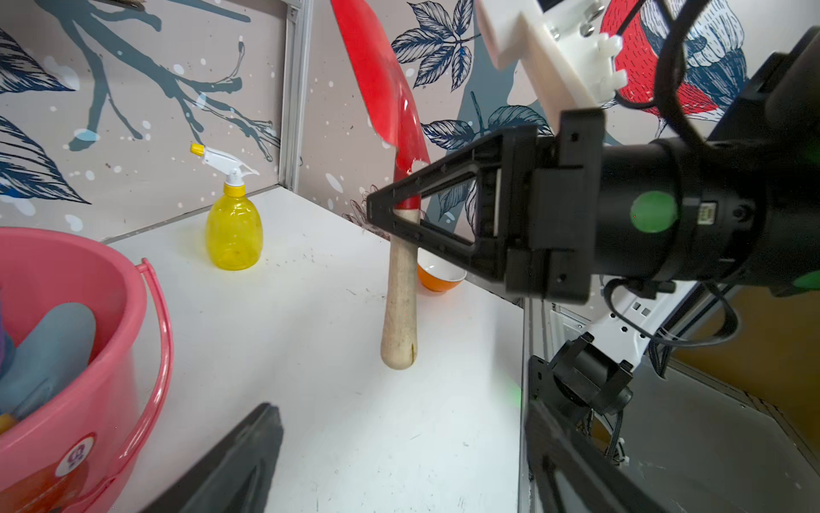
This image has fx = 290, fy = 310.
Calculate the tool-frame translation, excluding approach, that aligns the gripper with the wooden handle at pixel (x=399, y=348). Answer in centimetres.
You'd move 0.3 cm to the left and 2.8 cm down.

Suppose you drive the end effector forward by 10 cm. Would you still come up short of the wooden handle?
no

